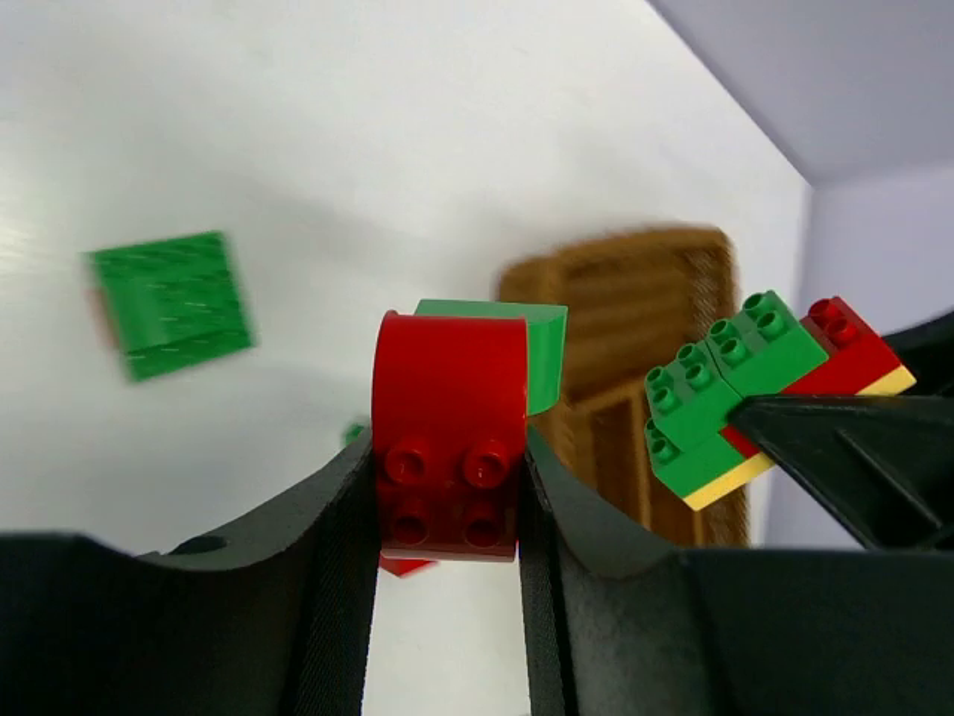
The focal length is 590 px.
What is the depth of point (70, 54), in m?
0.277
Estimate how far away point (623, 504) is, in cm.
53.2
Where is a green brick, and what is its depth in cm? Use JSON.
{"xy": [760, 346], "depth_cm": 21.3}
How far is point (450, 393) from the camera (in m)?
0.118
